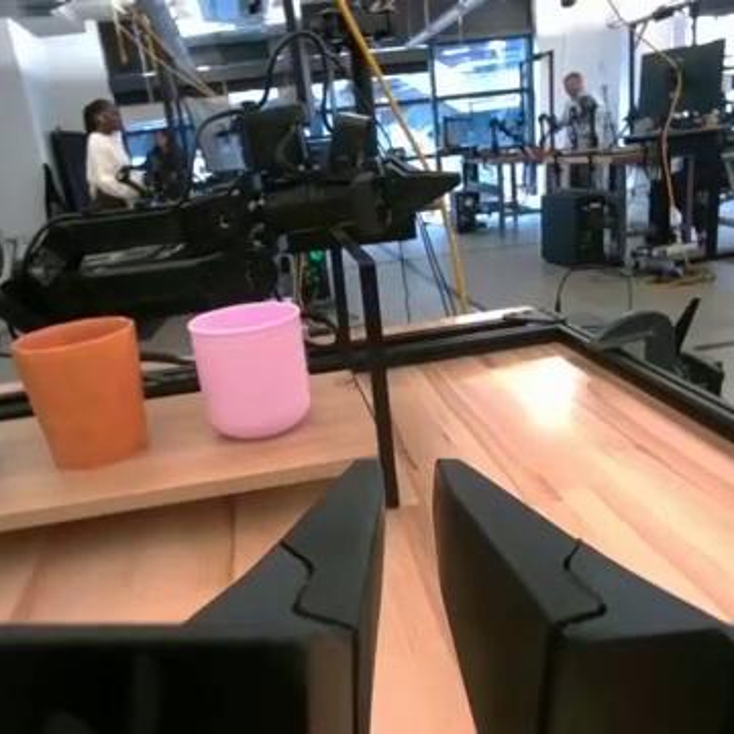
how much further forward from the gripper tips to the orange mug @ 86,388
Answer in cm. 33.5
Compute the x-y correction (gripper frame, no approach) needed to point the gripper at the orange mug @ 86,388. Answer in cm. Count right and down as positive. [-20.0, 12.0]
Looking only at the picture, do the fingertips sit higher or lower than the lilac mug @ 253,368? lower
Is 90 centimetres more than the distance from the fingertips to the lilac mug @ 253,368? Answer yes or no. yes
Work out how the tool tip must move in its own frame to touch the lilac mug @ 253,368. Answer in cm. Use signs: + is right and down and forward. [-8.4, 11.1, 35.5]
